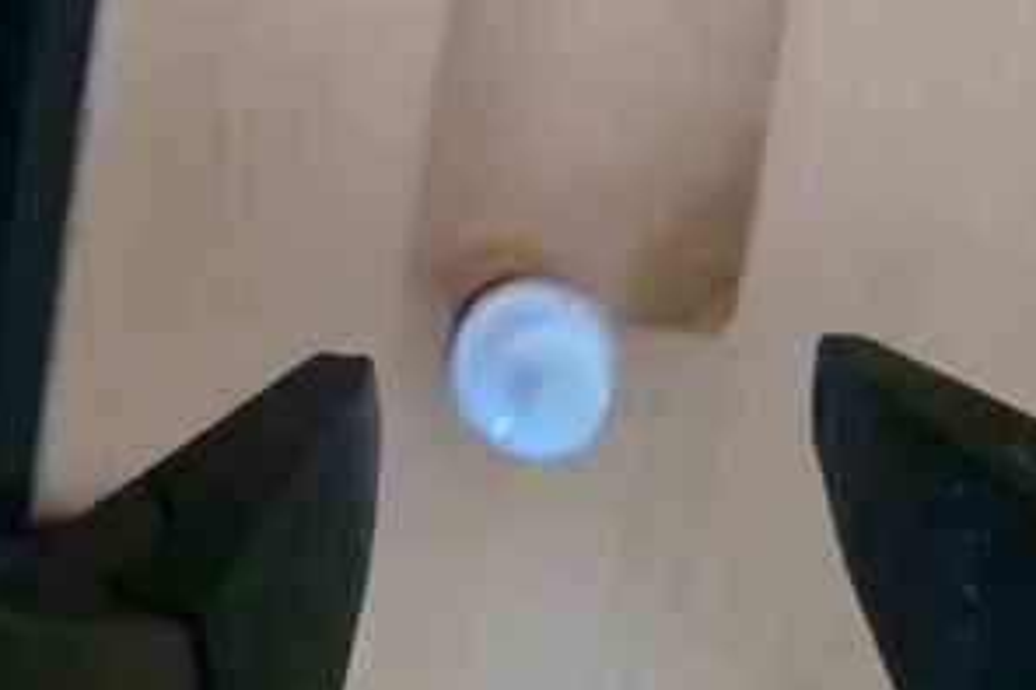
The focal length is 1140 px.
From the viewpoint of this photo, the white cap at pixel (537, 337) is 0.117 m away.
The breadth of the white cap at pixel (537, 337) is about 0.017 m.
